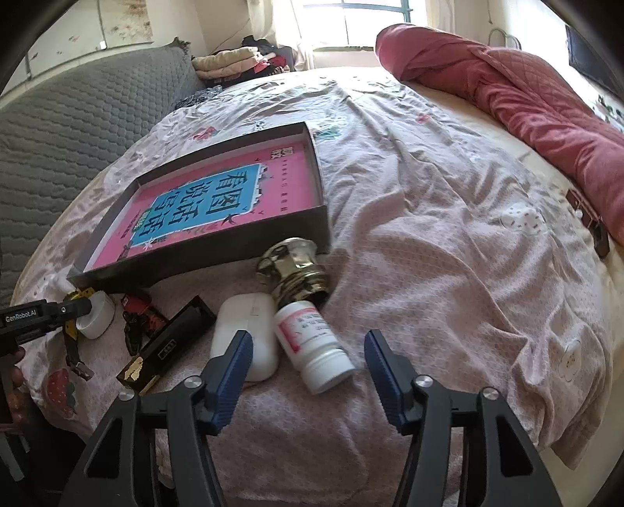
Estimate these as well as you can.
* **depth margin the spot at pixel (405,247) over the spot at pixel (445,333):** 37 millimeters
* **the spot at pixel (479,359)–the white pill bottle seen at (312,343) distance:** 102 millimeters
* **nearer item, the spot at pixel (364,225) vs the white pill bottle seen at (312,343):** the white pill bottle seen at (312,343)
